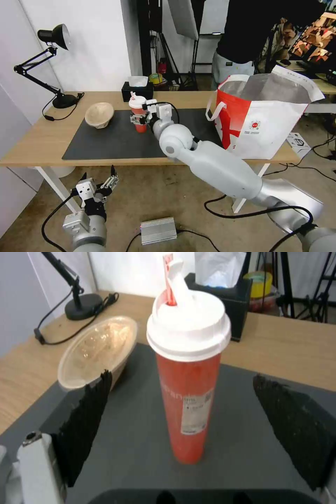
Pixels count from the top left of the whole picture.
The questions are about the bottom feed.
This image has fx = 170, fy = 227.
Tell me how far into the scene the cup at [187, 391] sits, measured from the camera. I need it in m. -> In camera coordinates, the cup at [187, 391] has a depth of 0.183 m.
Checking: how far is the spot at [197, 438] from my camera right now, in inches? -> The range from the camera to the spot at [197, 438] is 9.3 in.
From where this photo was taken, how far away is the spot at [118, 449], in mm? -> From the viewpoint of this photo, the spot at [118, 449] is 299 mm away.
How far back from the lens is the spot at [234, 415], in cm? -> From where the picture was taken, the spot at [234, 415] is about 32.7 cm away.
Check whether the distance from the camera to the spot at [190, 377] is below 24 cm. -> yes
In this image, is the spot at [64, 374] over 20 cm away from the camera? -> yes
